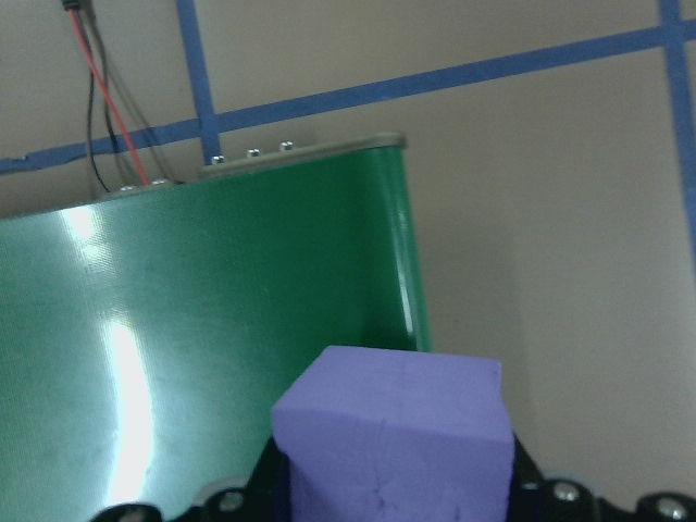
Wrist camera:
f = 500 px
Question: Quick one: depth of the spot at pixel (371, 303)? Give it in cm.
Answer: The depth of the spot at pixel (371, 303) is 19.5 centimeters.

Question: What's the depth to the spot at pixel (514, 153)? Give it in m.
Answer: Relative to the camera, the spot at pixel (514, 153) sits at a depth of 0.253 meters.

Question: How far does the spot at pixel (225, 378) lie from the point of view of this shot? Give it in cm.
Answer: From the viewpoint of this photo, the spot at pixel (225, 378) is 20.3 centimeters away.

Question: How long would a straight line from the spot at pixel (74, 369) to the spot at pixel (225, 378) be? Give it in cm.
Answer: The distance of the spot at pixel (74, 369) from the spot at pixel (225, 378) is about 6.5 centimeters.

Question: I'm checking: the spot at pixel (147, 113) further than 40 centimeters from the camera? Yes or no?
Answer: no

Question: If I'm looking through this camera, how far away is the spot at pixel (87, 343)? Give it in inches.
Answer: From the lens, the spot at pixel (87, 343) is about 8.2 inches away.

